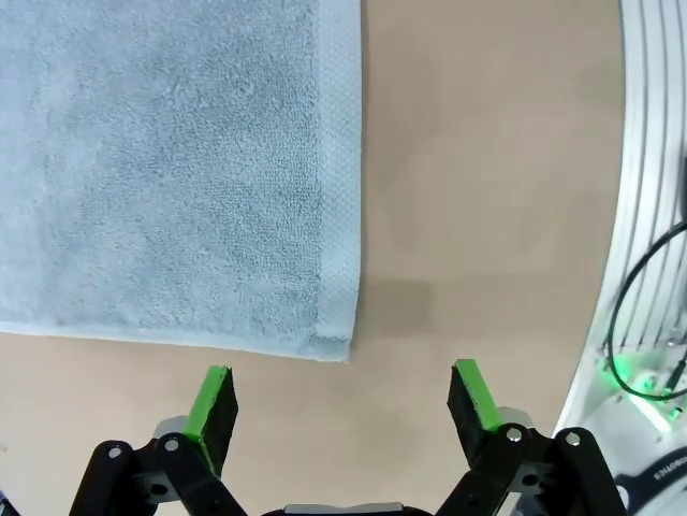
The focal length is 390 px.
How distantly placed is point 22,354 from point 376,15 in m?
0.305

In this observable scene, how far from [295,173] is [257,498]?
225mm

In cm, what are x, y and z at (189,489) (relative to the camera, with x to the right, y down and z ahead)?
(-3.5, 5.2, 7.6)

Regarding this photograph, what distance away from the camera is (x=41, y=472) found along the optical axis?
265 mm

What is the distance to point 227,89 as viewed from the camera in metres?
0.149

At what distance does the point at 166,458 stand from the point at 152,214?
0.121m

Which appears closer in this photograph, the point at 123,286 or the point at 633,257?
the point at 123,286

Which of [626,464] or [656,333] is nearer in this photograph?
[626,464]

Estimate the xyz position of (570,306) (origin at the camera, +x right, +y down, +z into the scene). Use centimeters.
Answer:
(12.1, 2.1, 18.1)

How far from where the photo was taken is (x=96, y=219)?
0.560 ft

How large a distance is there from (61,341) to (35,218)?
8.0 centimetres

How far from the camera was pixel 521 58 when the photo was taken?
0.139 meters

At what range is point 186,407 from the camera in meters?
0.212

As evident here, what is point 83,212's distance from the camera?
169mm

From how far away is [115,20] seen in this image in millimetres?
135

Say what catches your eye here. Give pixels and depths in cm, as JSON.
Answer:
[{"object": "desk", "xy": [482, 161], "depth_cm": 15.7}, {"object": "ribbed metal rail", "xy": [643, 161], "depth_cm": 27.4}, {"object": "towel", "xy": [162, 161], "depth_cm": 16.0}]

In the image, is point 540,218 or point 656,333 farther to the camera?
point 656,333

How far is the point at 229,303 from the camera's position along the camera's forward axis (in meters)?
0.185
